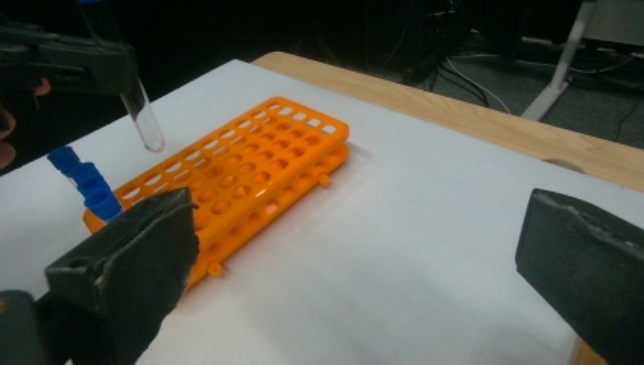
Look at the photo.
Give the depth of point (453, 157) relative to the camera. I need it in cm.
35.8 cm
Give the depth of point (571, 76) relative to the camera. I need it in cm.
153.4 cm
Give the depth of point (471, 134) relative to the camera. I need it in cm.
41.4 cm
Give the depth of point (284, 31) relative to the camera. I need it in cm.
157.6 cm
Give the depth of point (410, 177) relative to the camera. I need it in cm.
34.5 cm
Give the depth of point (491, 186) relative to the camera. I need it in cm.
32.2 cm
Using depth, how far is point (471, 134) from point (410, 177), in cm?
12.9 cm
